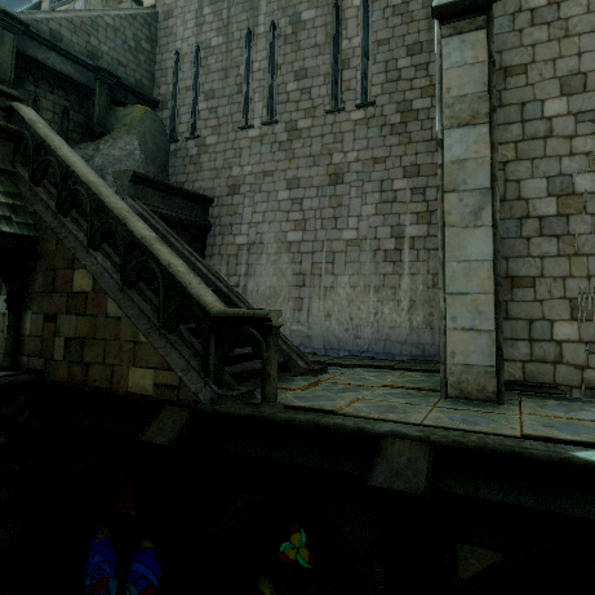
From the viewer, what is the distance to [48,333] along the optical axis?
7.63 m

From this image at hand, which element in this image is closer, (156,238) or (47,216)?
(156,238)

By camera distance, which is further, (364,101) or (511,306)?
(364,101)

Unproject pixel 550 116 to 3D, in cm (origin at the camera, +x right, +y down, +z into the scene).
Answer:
(423, -301, 630)

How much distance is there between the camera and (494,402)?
5772 millimetres

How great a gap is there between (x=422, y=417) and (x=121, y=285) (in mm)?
5017

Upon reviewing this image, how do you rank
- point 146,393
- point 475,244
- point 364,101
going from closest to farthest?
point 475,244, point 146,393, point 364,101

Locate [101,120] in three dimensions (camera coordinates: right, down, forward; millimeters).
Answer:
(-6265, -5736, 13462)

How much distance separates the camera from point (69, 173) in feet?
25.6

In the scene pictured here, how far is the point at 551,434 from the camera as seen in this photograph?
4.32 m

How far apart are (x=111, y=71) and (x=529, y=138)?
1278 cm

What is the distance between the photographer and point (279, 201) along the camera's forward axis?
40.7 feet

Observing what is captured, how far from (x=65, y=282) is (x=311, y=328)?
233 inches

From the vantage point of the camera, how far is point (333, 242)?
11.4 m

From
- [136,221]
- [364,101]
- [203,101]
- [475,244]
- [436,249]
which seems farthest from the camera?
[203,101]

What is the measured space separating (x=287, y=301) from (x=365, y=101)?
635 centimetres

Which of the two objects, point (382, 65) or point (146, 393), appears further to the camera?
point (382, 65)

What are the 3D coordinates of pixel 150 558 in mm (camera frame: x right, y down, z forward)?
(-3545, 6348, 11172)

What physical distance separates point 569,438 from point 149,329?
5692 mm

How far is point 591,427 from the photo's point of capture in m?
4.52

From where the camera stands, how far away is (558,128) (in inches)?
246

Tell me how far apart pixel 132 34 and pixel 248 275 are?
10069 millimetres

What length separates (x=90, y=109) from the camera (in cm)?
1328
